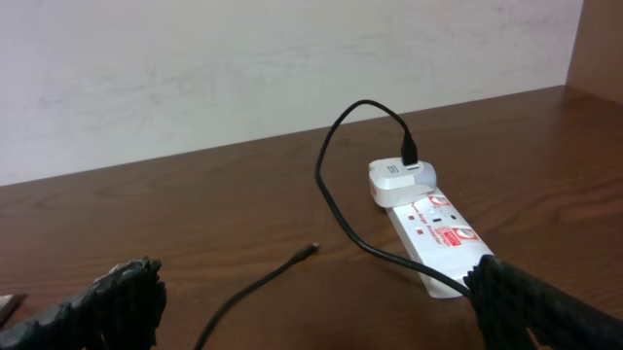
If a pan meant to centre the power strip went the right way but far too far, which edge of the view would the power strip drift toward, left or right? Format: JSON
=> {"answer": "left"}
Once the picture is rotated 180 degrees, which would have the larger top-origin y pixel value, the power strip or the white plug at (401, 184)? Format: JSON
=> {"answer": "the white plug"}
